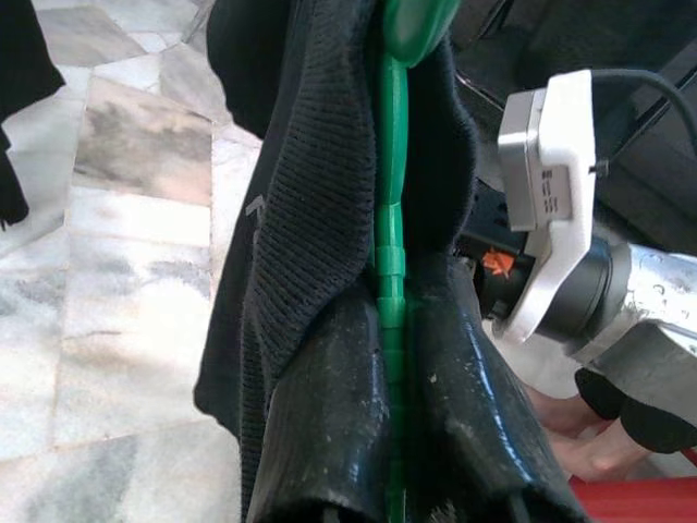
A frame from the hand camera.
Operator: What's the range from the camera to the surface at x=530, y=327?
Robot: 17.8 cm
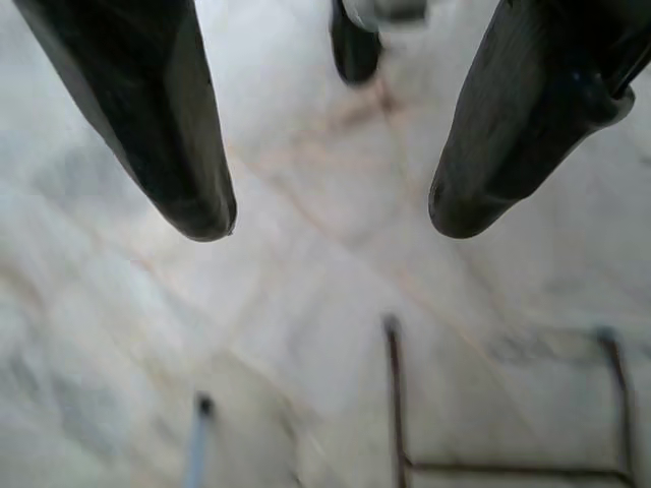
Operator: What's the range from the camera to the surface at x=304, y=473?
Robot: 79.7 cm
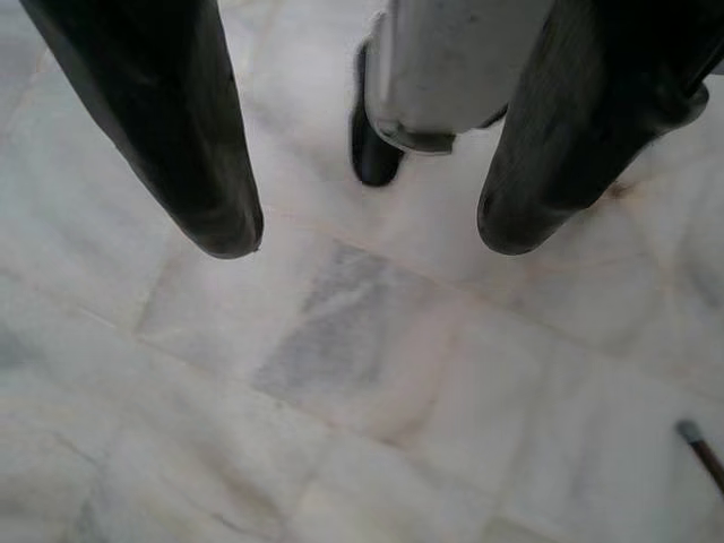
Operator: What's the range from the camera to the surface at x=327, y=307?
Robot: 63.1 cm
